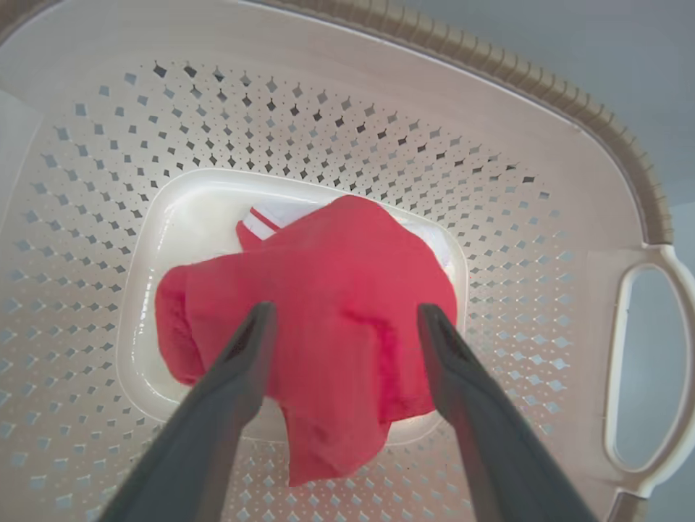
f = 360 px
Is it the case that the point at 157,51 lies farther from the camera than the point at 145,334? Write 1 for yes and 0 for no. 0
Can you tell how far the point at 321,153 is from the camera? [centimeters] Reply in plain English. The point at 321,153 is at a depth of 23.9 centimeters.
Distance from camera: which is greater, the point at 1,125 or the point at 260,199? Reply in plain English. Between the point at 1,125 and the point at 260,199, the one lying at greater depth is the point at 260,199.
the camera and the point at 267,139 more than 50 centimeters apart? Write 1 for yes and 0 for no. 0
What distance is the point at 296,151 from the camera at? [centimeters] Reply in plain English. The point at 296,151 is at a depth of 23.7 centimeters.
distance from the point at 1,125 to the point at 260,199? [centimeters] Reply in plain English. The distance of the point at 1,125 from the point at 260,199 is about 14.5 centimeters.
